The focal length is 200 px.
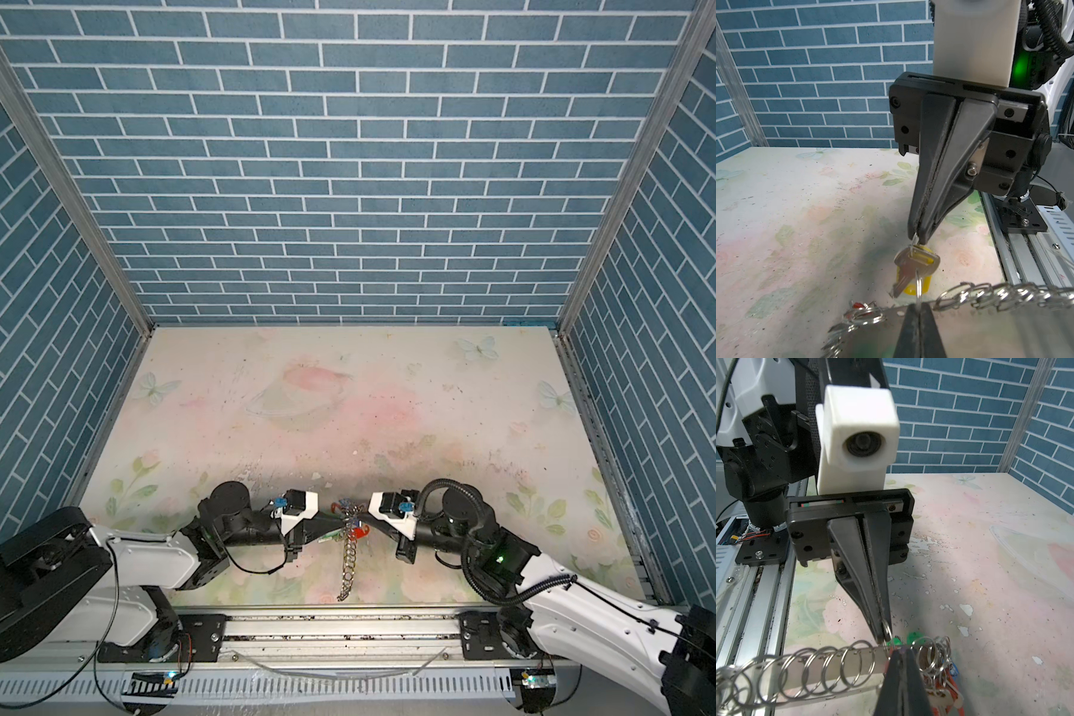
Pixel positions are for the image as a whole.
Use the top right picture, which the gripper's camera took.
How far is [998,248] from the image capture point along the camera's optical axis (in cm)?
27.9

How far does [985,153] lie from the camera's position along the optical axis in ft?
0.428

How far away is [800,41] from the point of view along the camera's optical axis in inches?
24.46

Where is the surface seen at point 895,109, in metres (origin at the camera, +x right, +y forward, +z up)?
(0.001, 0.136, 0.041)

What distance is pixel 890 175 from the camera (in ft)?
1.599

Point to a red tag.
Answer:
(857, 305)

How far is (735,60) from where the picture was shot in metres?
0.683

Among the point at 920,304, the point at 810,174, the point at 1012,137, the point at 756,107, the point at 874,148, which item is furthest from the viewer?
the point at 756,107

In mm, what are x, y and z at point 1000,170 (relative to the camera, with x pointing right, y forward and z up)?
(72, 130, 5)

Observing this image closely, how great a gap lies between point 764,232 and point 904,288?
332 millimetres

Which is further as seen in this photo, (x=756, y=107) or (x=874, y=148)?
(x=756, y=107)

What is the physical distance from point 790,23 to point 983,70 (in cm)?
66.9

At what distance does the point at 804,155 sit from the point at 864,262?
1.463 feet

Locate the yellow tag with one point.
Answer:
(922, 280)

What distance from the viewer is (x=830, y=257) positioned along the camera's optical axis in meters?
0.295

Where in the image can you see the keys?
(910, 265)

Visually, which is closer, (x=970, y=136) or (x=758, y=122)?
(x=970, y=136)

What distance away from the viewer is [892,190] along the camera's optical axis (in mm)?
432

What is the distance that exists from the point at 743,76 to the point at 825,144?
0.288m

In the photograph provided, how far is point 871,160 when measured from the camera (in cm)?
56.5
